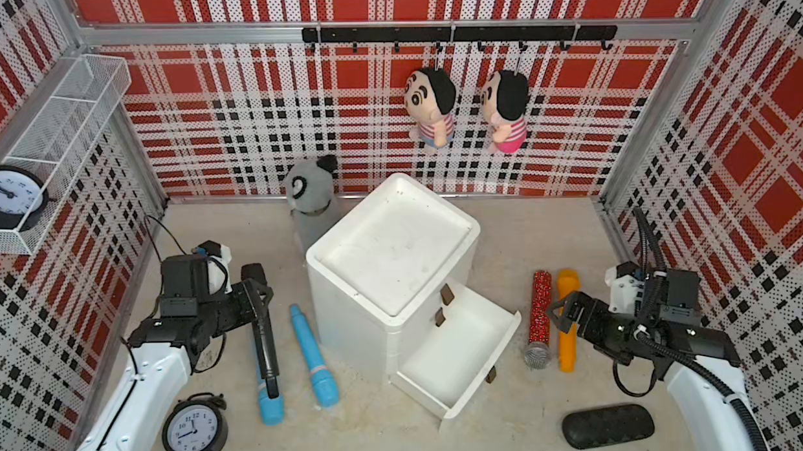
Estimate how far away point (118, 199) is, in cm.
110.2
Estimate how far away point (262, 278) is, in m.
0.854
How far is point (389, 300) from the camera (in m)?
0.748
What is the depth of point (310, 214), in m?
1.053
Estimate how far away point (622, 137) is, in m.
1.140
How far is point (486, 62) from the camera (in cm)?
99.7
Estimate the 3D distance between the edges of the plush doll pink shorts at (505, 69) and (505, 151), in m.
0.166
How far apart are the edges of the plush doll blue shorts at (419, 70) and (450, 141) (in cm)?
16.1
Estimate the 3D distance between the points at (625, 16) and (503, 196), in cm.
50.2
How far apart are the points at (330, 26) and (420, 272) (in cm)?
50.7
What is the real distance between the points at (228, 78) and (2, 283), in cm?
56.9
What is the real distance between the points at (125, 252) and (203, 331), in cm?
61.6
